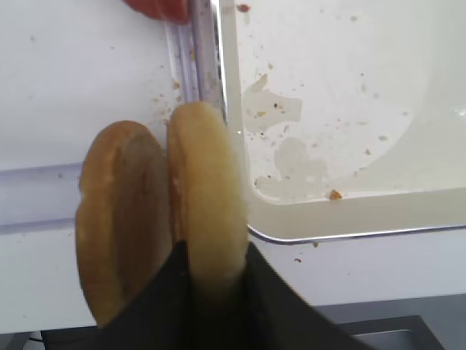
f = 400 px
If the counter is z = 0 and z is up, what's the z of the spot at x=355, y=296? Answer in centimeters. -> 0.0
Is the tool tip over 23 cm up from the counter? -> No
